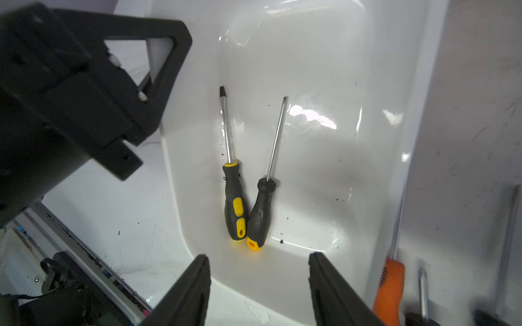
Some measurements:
forward reach from fingertips to the thin screwdriver at (261, 209) (mm) ... 83
left or right from the jaws to the thick screwdriver at (234, 197) ... left
the thin screwdriver at (261, 209) offset from gripper (L/R) (mm; positive means left) ... -2
end effector approach offset of the thick screwdriver at (234, 197) (mm) ... 93
